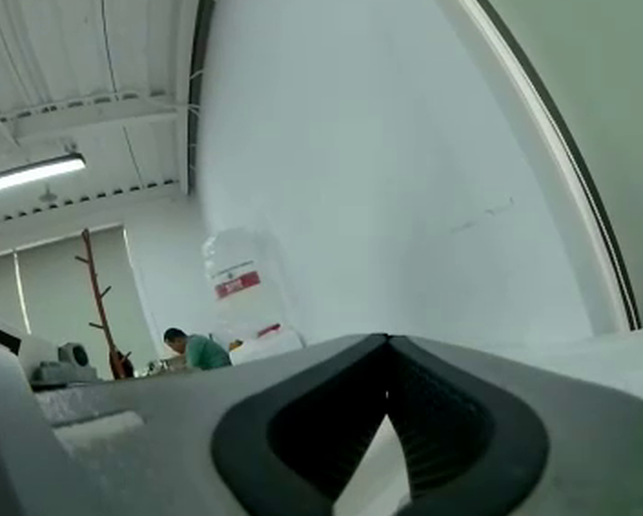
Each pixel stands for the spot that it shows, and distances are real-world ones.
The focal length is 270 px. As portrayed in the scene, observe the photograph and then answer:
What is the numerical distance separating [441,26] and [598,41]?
0.25 metres

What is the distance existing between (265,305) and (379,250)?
80.6cm

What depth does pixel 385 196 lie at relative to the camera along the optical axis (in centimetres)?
48.8

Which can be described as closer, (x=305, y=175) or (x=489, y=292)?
(x=489, y=292)

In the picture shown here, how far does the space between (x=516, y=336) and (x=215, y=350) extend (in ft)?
9.67

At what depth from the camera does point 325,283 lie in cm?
84.5

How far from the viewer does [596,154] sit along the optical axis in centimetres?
25.9

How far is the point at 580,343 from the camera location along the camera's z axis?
0.815 ft

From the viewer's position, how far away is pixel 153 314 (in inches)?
147.43

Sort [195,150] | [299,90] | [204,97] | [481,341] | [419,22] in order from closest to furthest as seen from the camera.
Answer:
[419,22], [481,341], [299,90], [204,97], [195,150]

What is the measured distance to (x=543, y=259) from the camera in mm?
263

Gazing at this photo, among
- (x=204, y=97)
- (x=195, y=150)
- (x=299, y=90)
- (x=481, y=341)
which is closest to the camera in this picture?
(x=481, y=341)

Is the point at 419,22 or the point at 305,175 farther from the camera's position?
the point at 305,175

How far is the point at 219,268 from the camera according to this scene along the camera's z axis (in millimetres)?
1205

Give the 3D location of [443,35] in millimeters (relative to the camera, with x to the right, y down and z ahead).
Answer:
(148, -294, 264)

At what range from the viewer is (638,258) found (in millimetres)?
248

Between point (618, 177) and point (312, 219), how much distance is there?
2.357ft

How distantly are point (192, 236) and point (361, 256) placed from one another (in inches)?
150.63

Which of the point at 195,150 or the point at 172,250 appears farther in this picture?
the point at 172,250

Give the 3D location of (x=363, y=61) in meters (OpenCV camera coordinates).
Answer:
(0.060, -0.354, 0.416)

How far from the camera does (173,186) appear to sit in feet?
12.48

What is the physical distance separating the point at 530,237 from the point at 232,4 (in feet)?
5.05

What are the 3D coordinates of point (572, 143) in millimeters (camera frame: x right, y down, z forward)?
(385, -169, 285)
